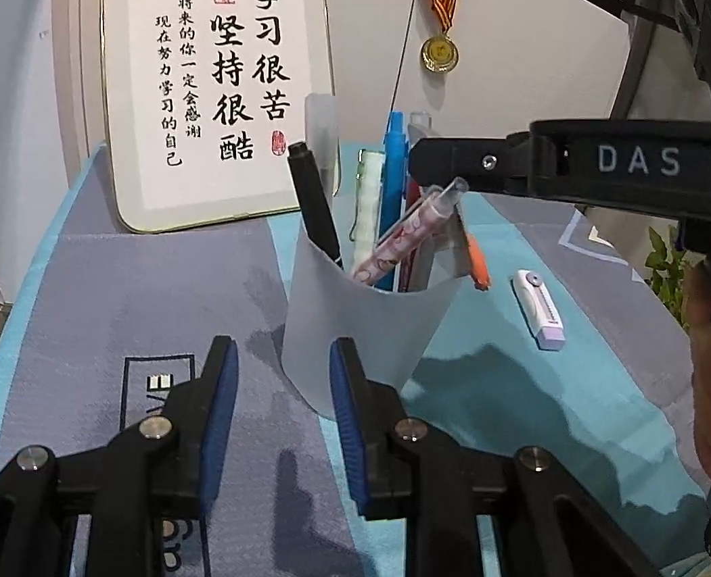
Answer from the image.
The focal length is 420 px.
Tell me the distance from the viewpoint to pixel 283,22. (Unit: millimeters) approximately 287mm
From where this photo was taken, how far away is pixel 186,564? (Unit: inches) approximately 5.2in
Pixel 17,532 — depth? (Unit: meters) approximately 0.041m
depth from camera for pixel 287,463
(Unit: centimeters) approximately 18.4cm
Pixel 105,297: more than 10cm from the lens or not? yes
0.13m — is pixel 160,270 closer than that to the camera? no
